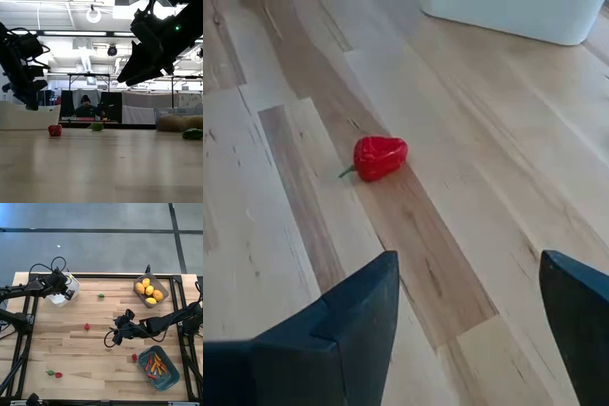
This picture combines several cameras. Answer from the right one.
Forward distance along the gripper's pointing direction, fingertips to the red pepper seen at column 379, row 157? about 0.151 m
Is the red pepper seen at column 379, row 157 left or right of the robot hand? left
